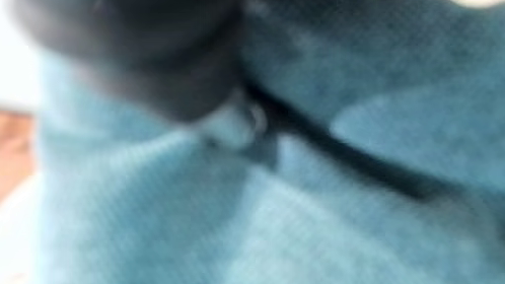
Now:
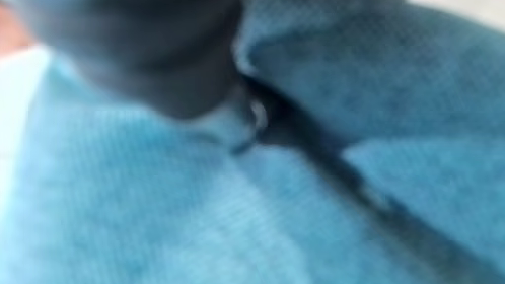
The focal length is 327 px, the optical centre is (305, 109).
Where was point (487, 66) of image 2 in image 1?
[478, 36]
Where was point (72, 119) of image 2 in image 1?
[91, 182]
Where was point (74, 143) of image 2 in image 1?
[102, 204]
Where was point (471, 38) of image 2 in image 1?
[458, 12]
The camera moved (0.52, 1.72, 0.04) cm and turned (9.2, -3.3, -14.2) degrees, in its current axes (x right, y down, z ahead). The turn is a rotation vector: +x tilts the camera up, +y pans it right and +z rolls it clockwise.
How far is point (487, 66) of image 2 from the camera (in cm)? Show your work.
In image 1: (478, 36)
Lens distortion: small
With the camera's turn undone = (478, 36) rotated by (-9.2, 3.3, 14.2) degrees = (507, 135)
Disparity in y = 135 - 66 = 69 px
Pixels from centre = 135 - 109 = 26 px
Depth = (focal length * move down - pixels from centre * move ahead) / disparity = (327 * 1.72 - 26 * 0.04) / 69 = (562.44 - 1.04) / 69 = 561.4 / 69 = 8.1 cm
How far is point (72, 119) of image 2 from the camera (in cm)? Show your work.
In image 1: (91, 182)
Lens distortion: small
With the camera's turn undone = (91, 182) rotated by (-9.2, 3.3, 14.2) degrees = (92, 181)
Disparity in y = 181 - 119 = 62 px
Pixels from centre = 181 - 109 = 72 px
Depth = (focal length * move down - pixels from centre * move ahead) / disparity = (327 * 1.72 - 72 * 0.04) / 62 = (562.44 - 2.88) / 62 = 559.56 / 62 = 9.0 cm
